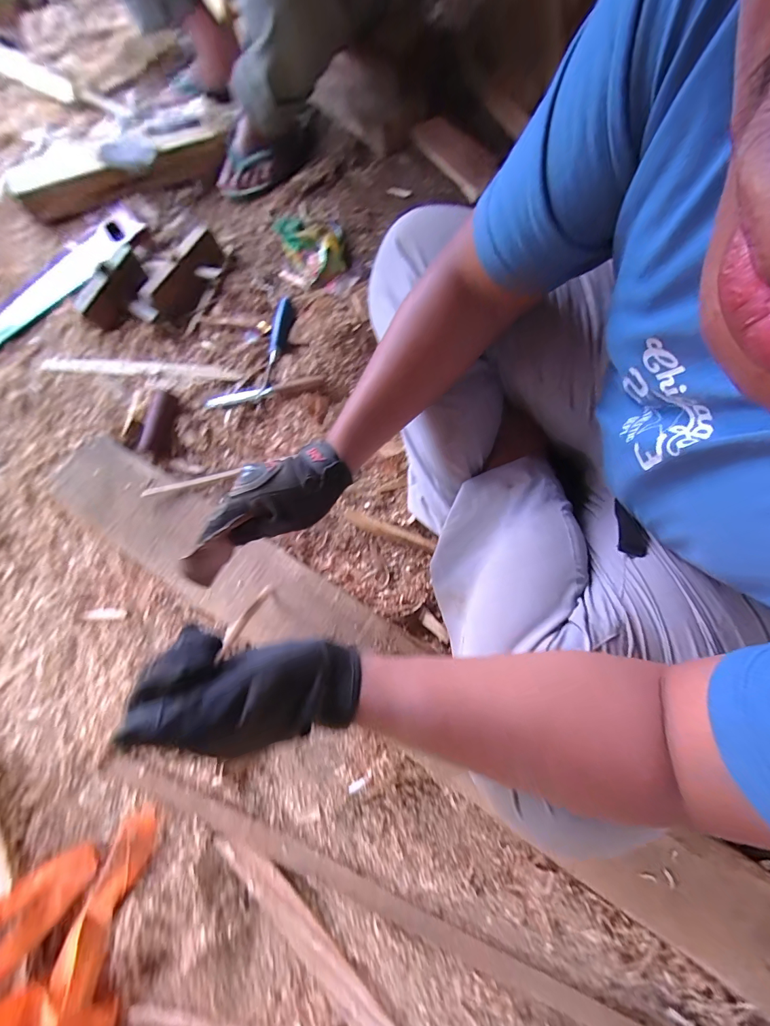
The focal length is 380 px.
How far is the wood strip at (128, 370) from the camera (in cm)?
66.9
